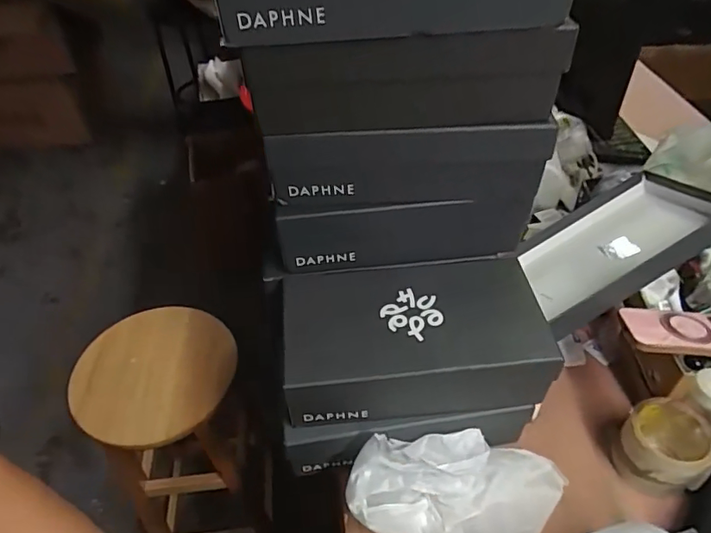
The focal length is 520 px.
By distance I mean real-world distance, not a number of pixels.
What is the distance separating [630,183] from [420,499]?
56.8 cm

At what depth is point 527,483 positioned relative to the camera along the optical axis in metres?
0.623

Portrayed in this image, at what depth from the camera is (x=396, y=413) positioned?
0.592 m

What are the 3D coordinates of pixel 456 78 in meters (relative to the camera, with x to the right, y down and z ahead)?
(0.093, -0.173, 0.479)

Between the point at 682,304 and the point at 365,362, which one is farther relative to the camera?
the point at 682,304

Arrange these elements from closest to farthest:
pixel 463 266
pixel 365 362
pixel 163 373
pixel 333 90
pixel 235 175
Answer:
1. pixel 333 90
2. pixel 365 362
3. pixel 463 266
4. pixel 163 373
5. pixel 235 175

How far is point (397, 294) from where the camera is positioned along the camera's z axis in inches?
24.23

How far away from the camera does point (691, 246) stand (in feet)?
2.172

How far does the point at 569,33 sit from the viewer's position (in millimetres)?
467

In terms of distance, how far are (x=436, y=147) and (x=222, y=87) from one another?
142.4 cm

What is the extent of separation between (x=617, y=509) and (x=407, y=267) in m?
0.384

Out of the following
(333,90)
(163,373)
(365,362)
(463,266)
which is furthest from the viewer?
(163,373)

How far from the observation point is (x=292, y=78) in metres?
0.477

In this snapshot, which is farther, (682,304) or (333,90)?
(682,304)

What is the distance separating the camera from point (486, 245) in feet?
2.109

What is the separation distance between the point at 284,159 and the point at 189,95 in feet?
6.462

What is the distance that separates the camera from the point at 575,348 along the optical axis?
75.7 centimetres

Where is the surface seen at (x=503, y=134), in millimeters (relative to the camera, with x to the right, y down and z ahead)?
(149, -133, 527)

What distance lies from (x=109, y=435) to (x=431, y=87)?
0.703 meters

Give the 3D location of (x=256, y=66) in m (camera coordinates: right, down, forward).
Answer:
(-0.090, -0.180, 0.467)

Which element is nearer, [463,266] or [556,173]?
[463,266]

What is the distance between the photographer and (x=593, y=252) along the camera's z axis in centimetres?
76.3

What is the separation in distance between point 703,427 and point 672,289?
216 mm
